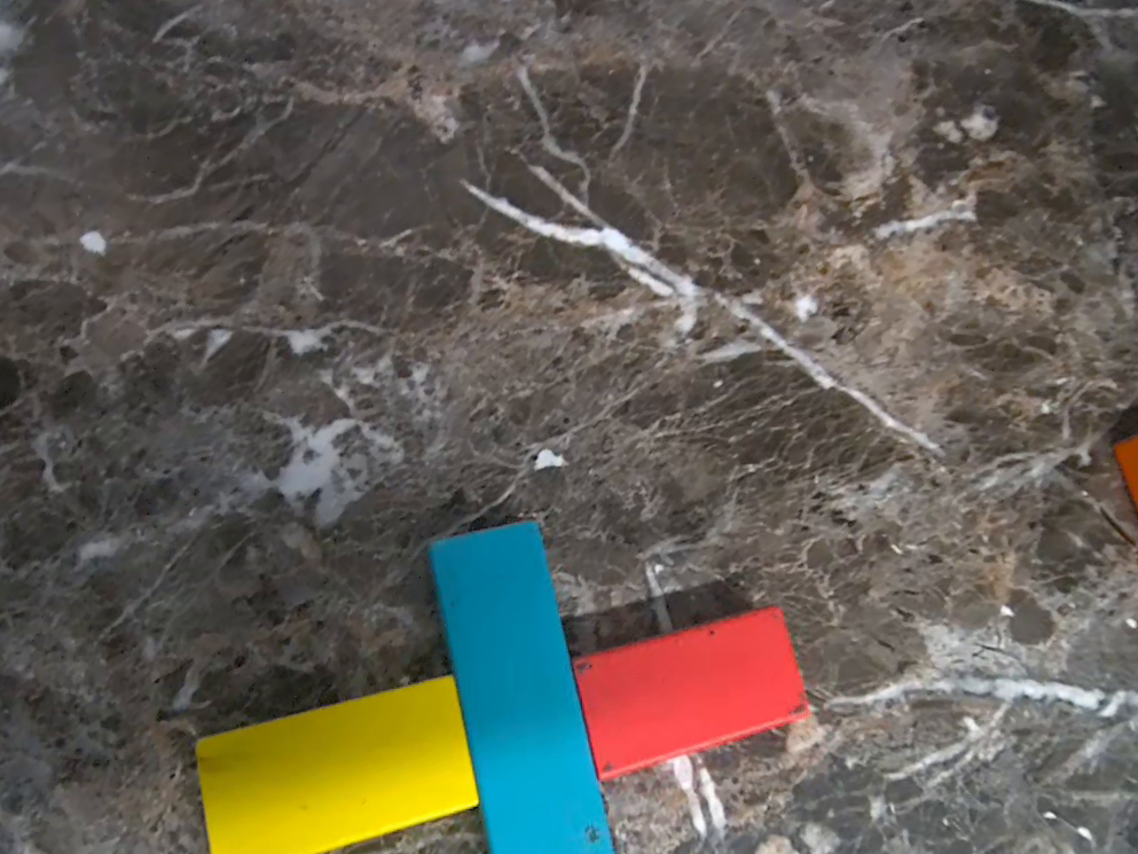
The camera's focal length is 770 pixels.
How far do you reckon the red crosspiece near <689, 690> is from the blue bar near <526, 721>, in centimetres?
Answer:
approx 4.3 cm
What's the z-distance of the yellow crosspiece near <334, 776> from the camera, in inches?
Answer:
7.1 in, roughly.
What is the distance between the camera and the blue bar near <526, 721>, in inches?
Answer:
7.5 in, roughly.
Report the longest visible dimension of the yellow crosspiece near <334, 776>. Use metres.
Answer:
0.059 m or so.
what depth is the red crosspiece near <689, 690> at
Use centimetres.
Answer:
That's 20.1 cm.
